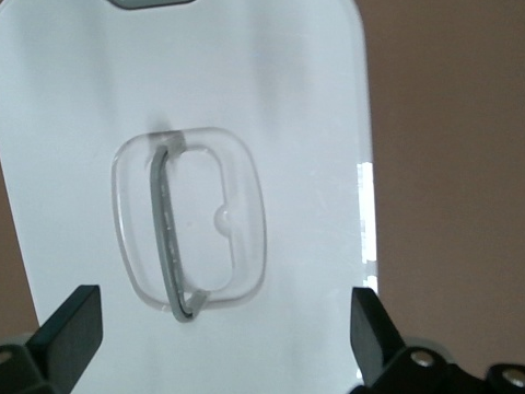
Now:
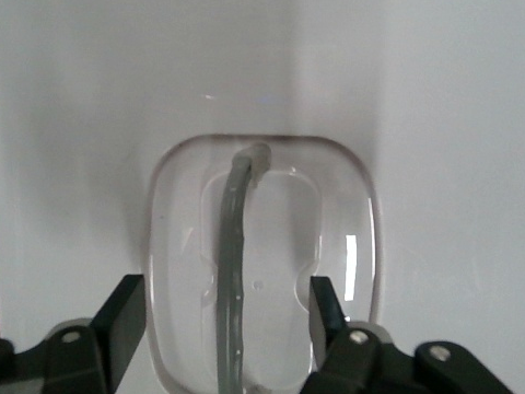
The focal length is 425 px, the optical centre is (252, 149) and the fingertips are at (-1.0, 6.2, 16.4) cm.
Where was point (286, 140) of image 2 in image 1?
[194, 131]
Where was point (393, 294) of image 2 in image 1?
[274, 220]
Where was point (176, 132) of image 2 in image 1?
[123, 135]
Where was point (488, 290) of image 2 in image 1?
[331, 209]
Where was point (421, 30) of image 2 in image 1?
[260, 57]
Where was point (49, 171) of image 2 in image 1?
[46, 172]
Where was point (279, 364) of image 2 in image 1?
[212, 273]
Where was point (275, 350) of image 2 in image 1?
[207, 264]
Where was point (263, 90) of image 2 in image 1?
[173, 102]
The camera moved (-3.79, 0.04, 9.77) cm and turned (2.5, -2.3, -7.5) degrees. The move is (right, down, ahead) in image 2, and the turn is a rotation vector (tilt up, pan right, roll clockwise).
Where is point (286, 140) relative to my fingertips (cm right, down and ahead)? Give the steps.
Match in image 1: (194, 131)
Lens distortion: small
Corrected for the turn = (194, 131) rotated by (-2.5, 2.3, 7.5) degrees = (213, 143)
Shift in x = 213 - 286 = -73 px
Pixels from centre = 213 - 252 = -39 px
Depth = (focal length * move right - pixels from centre * move ahead) / shift = (425 * (-3.79) - (-39) * 9.77) / (-73) = (-1610.75 - (-381.03)) / (-73) = -1229.72 / (-73) = 16.8 cm
Right of the camera = (x - centre x) * depth / focal length = (286 - 252) * 16.8 / 425 = 1.3 cm
Down from the camera = (y - centre y) * depth / focal length = (140 - 149) * 16.8 / 425 = -0.4 cm
Offset = (right, down, depth) - fingertips = (1.3, -0.4, 16.8) - (-1.0, 6.2, 16.4) = (2.3, -6.6, 0.4) cm
Would closing now pinch that exact spot? no
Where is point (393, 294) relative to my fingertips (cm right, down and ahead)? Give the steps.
Match in image 1: (274, 220)
Lens distortion: small
Corrected for the turn = (274, 220) rotated by (-2.5, 2.3, 7.5) degrees = (281, 243)
Shift in x = 281 - 393 = -112 px
Pixels from centre = 281 - 252 = 29 px
Depth = (focal length * move right - pixels from centre * move ahead) / shift = (425 * (-3.79) - 29 * 9.77) / (-112) = (-1610.75 - 283.33) / (-112) = -1894.08 / (-112) = 16.9 cm
Right of the camera = (x - centre x) * depth / focal length = (393 - 252) * 16.9 / 425 = 5.6 cm
Down from the camera = (y - centre y) * depth / focal length = (294 - 149) * 16.9 / 425 = 5.8 cm
Offset = (right, down, depth) - fingertips = (5.6, 5.8, 16.9) - (-1.0, 6.2, 16.4) = (6.6, -0.4, 0.5) cm
Would closing now pinch that exact spot? no
